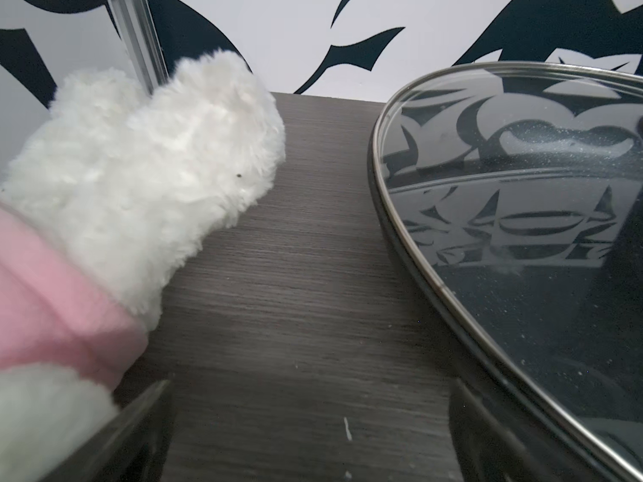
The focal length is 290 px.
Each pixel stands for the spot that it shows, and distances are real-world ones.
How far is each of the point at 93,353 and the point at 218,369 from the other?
7.3cm

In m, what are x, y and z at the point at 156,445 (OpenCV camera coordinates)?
(-0.049, 0.057, 0.083)

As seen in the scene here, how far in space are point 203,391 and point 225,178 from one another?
109 mm

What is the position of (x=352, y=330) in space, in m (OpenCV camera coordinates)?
(0.019, 0.053, 0.183)

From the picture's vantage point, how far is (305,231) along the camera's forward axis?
0.764 ft

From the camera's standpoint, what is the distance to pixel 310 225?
0.780 ft

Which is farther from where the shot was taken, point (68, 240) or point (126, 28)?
point (126, 28)

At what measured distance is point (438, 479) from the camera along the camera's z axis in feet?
0.458

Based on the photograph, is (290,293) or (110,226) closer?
(110,226)

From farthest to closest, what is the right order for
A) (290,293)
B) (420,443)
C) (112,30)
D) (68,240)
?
(112,30), (290,293), (420,443), (68,240)

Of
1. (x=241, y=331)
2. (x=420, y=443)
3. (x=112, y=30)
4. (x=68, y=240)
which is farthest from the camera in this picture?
(x=112, y=30)

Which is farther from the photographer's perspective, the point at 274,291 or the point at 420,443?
the point at 274,291

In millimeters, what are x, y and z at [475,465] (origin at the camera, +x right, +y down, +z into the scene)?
(44, 61, 86)

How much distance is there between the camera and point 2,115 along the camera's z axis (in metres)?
0.236

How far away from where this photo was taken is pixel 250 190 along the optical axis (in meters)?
0.123

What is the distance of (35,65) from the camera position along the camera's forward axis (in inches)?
10.16

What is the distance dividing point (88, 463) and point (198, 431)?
9.3 cm

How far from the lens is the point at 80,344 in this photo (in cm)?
9.3

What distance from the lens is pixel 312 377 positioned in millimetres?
163

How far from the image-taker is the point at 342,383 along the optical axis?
16.2cm

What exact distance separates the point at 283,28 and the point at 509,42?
0.940 ft

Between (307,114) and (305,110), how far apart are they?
11mm
